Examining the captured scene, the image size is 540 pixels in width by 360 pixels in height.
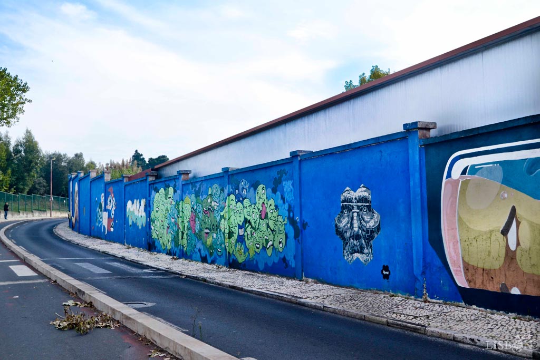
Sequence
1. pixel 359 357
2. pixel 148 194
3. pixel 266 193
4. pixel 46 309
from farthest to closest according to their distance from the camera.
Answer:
pixel 148 194
pixel 266 193
pixel 46 309
pixel 359 357

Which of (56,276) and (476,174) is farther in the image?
(56,276)

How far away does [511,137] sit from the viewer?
7.02 meters

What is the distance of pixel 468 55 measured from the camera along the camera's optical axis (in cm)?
893

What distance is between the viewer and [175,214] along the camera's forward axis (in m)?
18.7

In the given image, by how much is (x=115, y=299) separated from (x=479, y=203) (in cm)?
711

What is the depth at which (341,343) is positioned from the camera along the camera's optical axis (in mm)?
6000

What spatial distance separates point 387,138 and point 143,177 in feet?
51.0

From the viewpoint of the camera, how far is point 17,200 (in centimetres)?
5097

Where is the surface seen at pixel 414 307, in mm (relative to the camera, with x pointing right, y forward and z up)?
(2569, 7859, -2256)

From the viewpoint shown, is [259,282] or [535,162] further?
[259,282]

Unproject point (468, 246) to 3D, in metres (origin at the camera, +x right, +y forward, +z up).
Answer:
(3.39, 7.58, -1.14)

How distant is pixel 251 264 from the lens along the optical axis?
44.7 feet

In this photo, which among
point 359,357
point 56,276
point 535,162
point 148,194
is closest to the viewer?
point 359,357

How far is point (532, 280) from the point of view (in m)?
6.62

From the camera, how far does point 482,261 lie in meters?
7.33

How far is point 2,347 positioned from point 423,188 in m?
7.26

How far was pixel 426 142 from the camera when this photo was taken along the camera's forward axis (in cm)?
843

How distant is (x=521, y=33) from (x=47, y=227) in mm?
37313

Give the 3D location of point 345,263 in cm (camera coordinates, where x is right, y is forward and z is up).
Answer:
(174, 1026, -194)

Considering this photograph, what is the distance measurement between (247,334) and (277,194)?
21.6 feet

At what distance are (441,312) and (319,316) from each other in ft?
6.64

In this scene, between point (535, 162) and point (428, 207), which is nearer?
point (535, 162)
